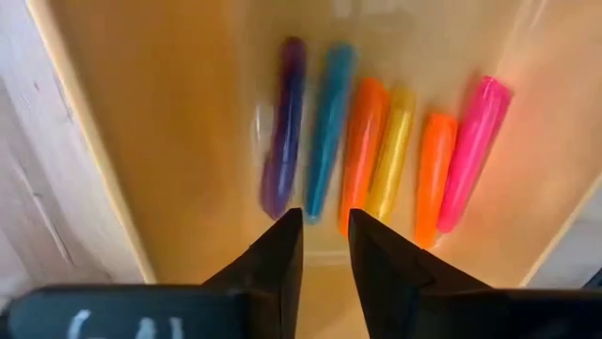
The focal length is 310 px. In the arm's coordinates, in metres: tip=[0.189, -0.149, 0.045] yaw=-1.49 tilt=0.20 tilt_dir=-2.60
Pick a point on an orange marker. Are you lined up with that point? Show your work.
Orange marker: pixel (437, 137)
Going straight down, the gripper lands at: (317, 170)
Gap right in the image ≈ 0.055 m
Gap up in the image ≈ 0.017 m
Image right, in the arm's axes = (cos(yaw), sin(yaw)) = (cos(-1.49), sin(-1.49)) = (0.081, -0.997)
Image up, in the arm's axes = (-sin(yaw), cos(yaw)) = (0.997, 0.081)
Move = gap right × image right + gap up × image up = 0.055 × (0.081, -0.997) + 0.017 × (0.997, 0.081) = (0.021, -0.053) m
New position = tip + move = (0.189, -0.149) + (0.021, -0.053) = (0.210, -0.202) m
Length of the move = √(0.021² + (-0.053)²) = 0.057 m
Lined up (within 0.02 m)? 0.057 ≥ 0.02, so no
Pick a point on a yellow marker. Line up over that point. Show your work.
Yellow marker: pixel (393, 145)
Going straight down, the gripper lands at: (317, 170)
Gap right in the image ≈ 0.035 m
Gap up in the image ≈ 0.013 m
Image right, in the arm's axes = (cos(yaw), sin(yaw)) = (cos(-1.49), sin(-1.49)) = (0.081, -0.997)
Image up, in the arm's axes = (-sin(yaw), cos(yaw)) = (0.997, 0.081)
Move = gap right × image right + gap up × image up = 0.035 × (0.081, -0.997) + 0.013 × (0.997, 0.081) = (0.016, -0.034) m
New position = tip + move = (0.189, -0.149) + (0.016, -0.034) = (0.205, -0.183) m
Length of the move = √(0.016² + (-0.034)²) = 0.038 m
Lined up before moving (within 0.02 m)? 0.038 ≥ 0.02, so no
